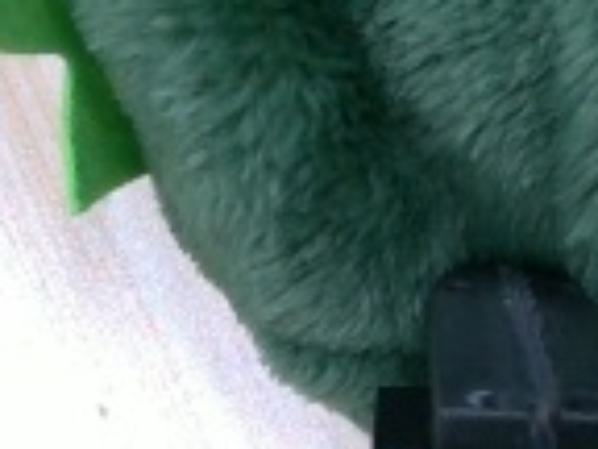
* **3D dist the point at (483,2) to the point at (197,185):** 35 millimetres
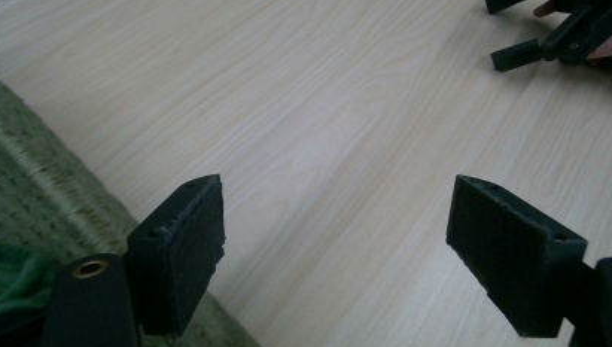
* **3D dist the point at (334,243) to the point at (243,320):** 83 millimetres
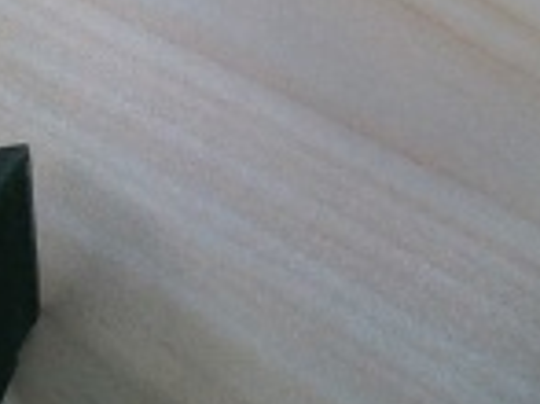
* **3D dist the point at (402,233) to the point at (159,383):** 37 millimetres
